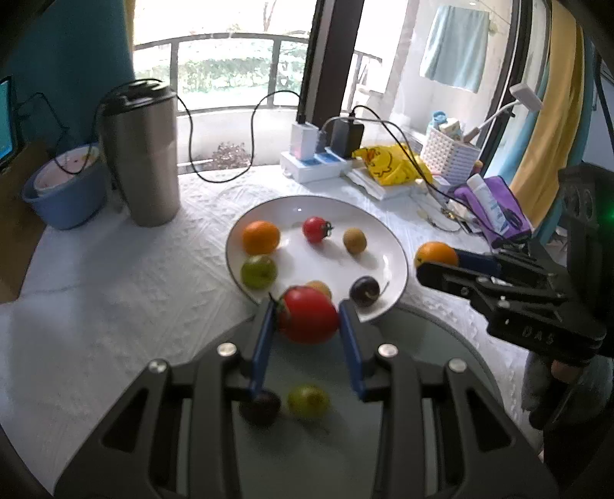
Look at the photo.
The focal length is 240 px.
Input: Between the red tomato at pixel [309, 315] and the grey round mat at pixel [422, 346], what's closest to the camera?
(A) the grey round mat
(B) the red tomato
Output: B
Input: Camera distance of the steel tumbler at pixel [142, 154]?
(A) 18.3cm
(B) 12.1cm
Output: A
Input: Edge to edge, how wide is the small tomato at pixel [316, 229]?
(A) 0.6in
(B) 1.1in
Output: B
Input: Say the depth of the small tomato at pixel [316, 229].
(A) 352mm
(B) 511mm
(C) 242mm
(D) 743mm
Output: C
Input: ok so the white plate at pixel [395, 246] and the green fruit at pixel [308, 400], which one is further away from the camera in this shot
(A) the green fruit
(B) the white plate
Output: B
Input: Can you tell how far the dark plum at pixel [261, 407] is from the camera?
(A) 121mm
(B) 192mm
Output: A
